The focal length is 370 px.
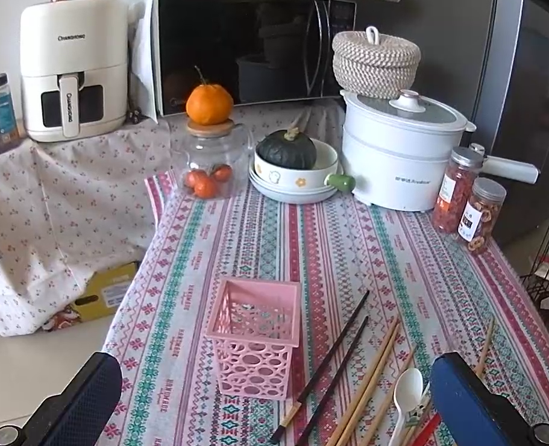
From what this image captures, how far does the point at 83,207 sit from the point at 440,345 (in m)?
0.729

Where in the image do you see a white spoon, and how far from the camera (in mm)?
(401, 416), 314 mm

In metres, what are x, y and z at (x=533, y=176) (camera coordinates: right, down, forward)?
(0.548, -0.110, 0.645)

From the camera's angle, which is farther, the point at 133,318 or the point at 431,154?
the point at 431,154

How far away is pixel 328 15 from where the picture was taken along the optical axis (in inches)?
28.68

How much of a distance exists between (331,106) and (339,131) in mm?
77

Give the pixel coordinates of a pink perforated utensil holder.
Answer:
(257, 337)

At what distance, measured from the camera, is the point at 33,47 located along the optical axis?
0.548 m

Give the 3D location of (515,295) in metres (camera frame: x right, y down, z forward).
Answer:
(0.377, 0.106, 0.481)

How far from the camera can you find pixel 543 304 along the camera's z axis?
587mm

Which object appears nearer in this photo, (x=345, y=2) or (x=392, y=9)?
(x=345, y=2)

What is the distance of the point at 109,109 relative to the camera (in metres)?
0.689

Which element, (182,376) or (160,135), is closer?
(182,376)

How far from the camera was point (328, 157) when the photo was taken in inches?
26.62

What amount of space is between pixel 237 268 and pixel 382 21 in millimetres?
829

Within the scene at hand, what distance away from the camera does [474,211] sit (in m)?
0.538

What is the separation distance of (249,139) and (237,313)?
0.465 meters

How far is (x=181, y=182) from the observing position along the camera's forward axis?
69.8 cm

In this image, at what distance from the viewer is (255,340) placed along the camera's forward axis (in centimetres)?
29.0
